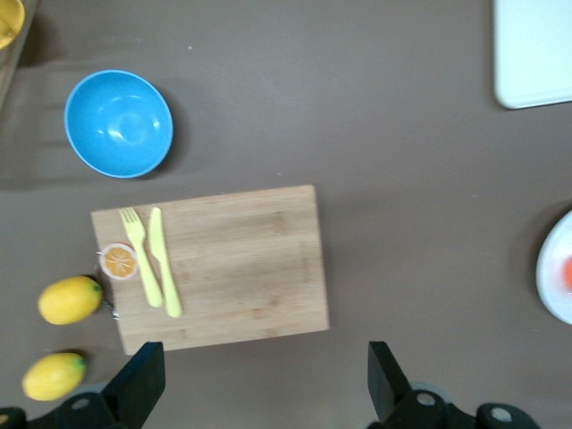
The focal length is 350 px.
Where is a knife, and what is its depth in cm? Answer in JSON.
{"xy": [157, 246], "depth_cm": 51.5}
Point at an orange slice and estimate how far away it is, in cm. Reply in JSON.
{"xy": [118, 258], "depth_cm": 51.6}
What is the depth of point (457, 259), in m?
0.56
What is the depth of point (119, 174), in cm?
45.8
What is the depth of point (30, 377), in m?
0.51
